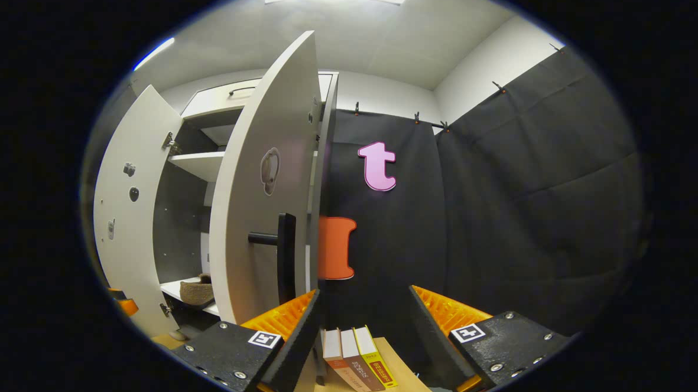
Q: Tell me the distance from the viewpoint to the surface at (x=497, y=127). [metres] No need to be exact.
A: Somewhere near 0.55m.
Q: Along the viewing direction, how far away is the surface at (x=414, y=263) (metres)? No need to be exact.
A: The camera is 0.75m from the surface at (x=414, y=263).
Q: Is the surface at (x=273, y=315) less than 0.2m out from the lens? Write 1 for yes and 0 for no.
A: 1
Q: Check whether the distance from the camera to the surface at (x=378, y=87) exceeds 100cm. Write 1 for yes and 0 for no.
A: 1
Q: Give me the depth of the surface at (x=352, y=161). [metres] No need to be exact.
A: Roughly 0.89m from the viewpoint.
